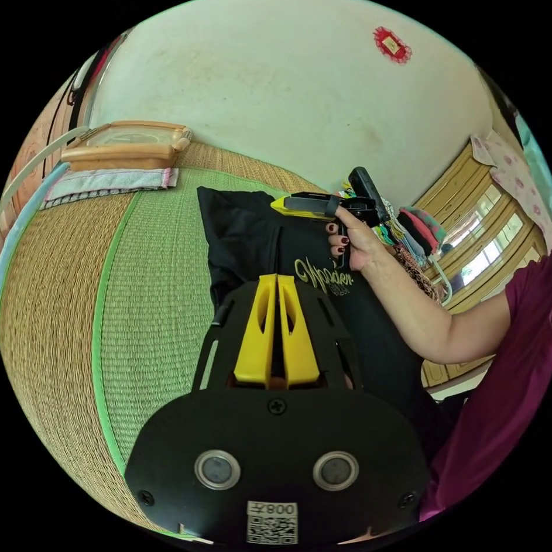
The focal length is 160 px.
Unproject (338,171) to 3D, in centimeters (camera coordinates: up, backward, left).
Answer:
(80.4, -106.8, -47.7)

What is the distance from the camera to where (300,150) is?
2.853 ft

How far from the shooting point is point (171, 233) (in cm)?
31.1

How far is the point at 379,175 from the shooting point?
1.172m

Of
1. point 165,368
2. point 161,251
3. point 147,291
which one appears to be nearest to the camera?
point 165,368

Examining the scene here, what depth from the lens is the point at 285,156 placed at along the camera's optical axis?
88.4cm

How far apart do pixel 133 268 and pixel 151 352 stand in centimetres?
15.3

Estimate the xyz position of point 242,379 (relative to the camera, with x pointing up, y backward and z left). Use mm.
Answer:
(-42, -59, 14)

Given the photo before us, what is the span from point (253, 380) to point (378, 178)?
177.9 centimetres

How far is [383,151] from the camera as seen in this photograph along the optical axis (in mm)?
958

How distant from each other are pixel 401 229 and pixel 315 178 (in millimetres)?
743

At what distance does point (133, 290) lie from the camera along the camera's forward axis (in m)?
0.214

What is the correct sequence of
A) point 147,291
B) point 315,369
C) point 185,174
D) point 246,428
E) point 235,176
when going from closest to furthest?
point 246,428 → point 315,369 → point 147,291 → point 185,174 → point 235,176

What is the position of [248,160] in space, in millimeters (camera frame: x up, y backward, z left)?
(642, -776, 152)

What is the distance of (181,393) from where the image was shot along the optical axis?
0.563 feet

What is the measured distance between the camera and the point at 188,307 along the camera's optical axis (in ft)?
0.839

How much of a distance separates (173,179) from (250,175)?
0.368 m

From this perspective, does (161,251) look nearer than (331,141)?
Yes

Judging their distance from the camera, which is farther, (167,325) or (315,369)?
(167,325)

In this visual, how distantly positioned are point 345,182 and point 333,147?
31.0 cm

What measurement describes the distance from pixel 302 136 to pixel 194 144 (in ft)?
2.036

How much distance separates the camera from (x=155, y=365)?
0.178 meters

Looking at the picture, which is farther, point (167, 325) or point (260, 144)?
point (260, 144)
